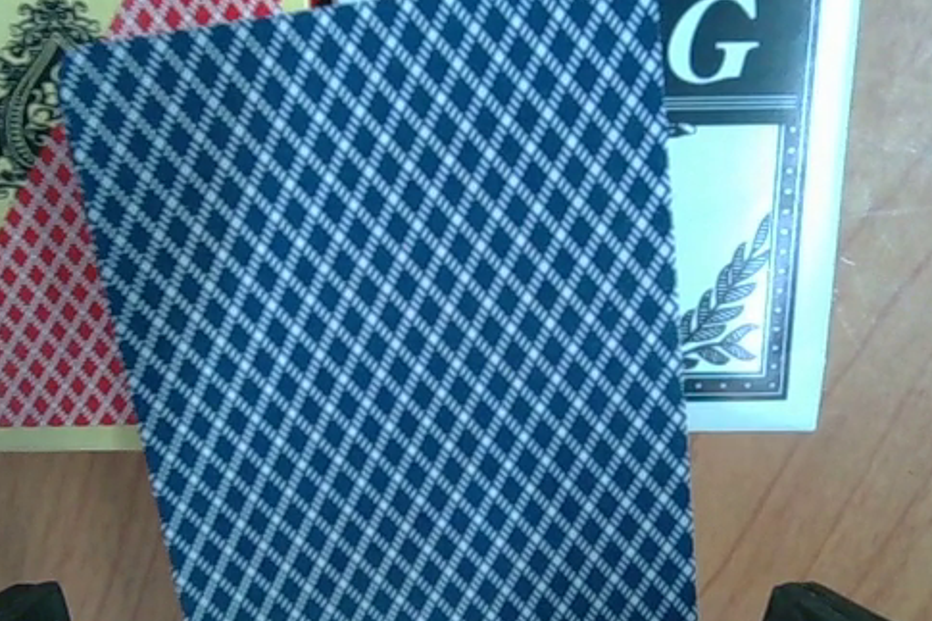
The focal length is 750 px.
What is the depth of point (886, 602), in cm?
12.5
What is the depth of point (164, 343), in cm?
8.4
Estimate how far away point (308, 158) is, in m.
0.079
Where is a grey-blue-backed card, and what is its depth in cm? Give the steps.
Pixel: (383, 218)
Edges: (136, 395), (675, 327)
Apparent span = √((675 − 136)² + (395 − 327)²) = 543 px
Actual span ≈ 6.0 cm
Distance from the camera = focal length × actual span / apparent span = 750 × 6.0 / 543 = 8.3 cm
